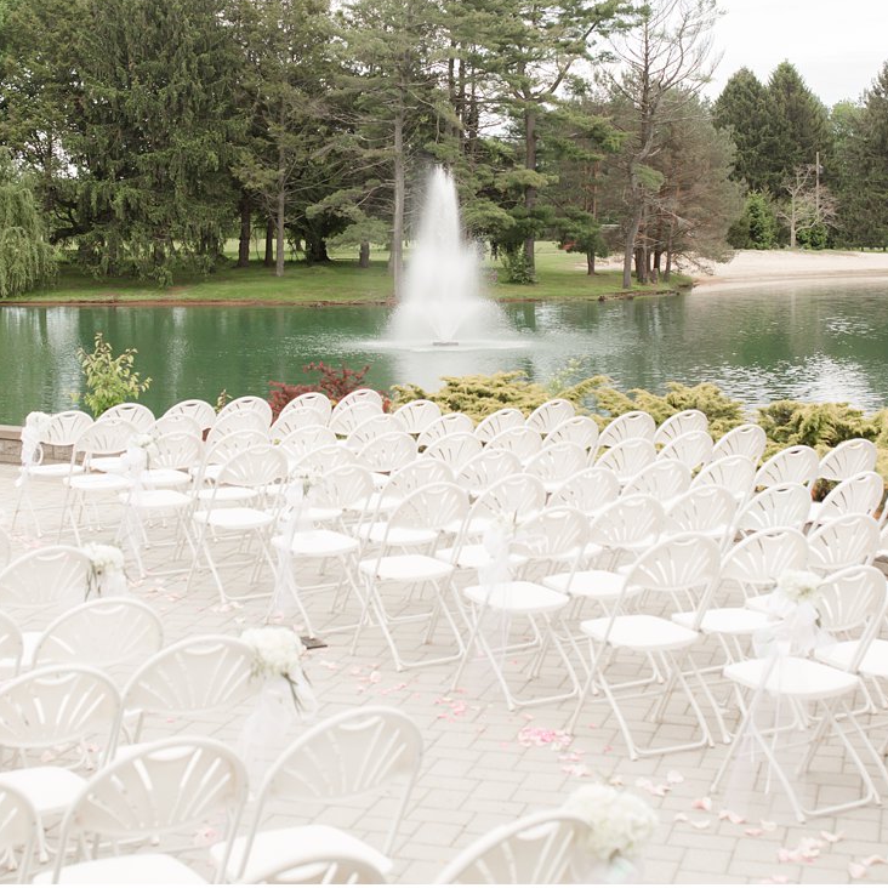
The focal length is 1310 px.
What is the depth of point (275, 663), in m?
3.166
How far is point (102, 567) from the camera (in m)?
4.371
